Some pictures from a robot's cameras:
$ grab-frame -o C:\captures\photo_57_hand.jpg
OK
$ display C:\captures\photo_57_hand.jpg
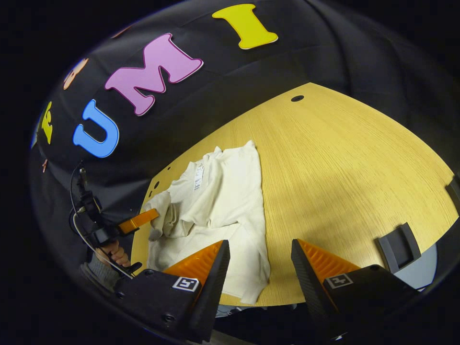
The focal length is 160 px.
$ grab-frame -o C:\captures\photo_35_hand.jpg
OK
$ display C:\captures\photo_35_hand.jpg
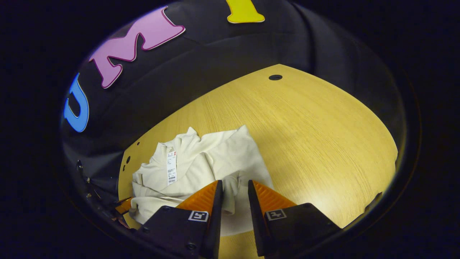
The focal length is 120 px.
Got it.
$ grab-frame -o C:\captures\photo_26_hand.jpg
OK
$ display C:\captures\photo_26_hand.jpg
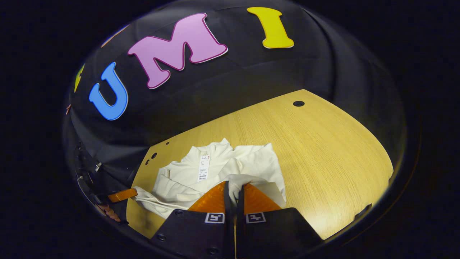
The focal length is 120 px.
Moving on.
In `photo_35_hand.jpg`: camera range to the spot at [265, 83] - 38 cm
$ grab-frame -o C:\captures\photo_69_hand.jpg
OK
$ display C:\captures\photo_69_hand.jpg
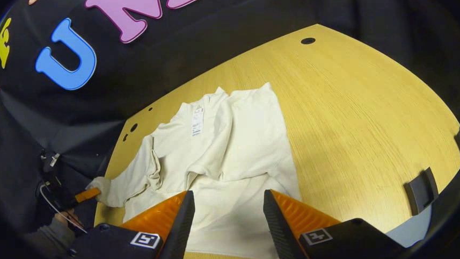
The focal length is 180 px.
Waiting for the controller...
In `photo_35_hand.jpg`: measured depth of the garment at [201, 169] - 22 cm
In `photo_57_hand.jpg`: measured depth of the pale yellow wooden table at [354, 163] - 21 cm
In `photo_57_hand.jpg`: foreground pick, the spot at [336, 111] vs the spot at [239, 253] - The spot at [239, 253]
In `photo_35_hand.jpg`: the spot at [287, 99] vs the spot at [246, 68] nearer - The spot at [287, 99]
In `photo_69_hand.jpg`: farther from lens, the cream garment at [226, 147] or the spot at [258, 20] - The spot at [258, 20]
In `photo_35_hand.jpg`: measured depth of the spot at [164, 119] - 50 cm
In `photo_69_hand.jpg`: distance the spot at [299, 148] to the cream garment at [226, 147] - 15 cm
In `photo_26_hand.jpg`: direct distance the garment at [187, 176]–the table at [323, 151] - 45 cm
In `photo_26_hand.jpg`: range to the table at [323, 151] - 24 cm
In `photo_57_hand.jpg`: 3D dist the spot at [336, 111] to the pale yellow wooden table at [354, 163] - 22 cm
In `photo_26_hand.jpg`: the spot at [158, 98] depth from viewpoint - 43 cm
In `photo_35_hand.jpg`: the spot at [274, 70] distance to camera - 44 cm
